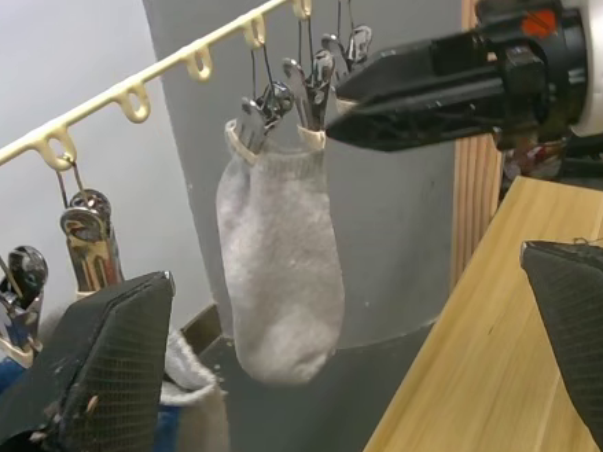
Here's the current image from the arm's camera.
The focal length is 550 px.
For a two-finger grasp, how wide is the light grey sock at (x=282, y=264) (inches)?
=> Around 2.5 inches.
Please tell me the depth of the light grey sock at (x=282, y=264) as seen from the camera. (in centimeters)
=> Around 30.8 centimeters.
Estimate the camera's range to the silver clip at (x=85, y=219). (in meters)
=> Around 0.189 meters.
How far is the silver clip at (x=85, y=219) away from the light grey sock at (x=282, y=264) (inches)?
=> Around 5.3 inches.
